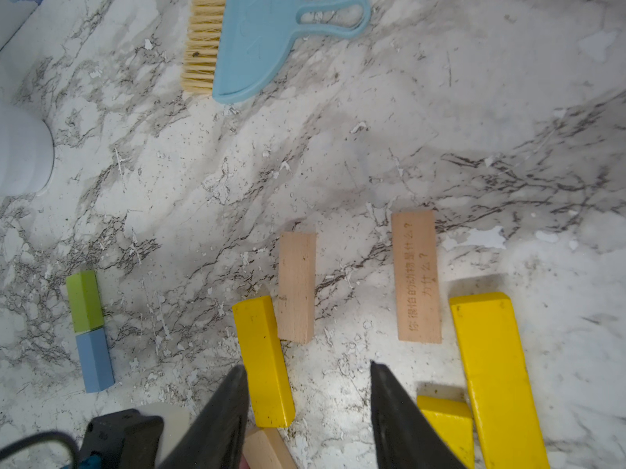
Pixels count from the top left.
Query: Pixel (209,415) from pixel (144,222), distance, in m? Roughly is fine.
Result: Around 0.24 m, point to point.
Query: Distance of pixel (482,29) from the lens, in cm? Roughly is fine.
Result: The camera is 16 cm from pixel (482,29).
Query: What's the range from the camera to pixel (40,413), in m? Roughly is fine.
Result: Roughly 0.33 m.
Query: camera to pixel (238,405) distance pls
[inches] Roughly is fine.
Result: About 3 in.
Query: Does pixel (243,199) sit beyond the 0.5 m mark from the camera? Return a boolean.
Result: false
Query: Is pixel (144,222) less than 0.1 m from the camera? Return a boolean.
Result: false
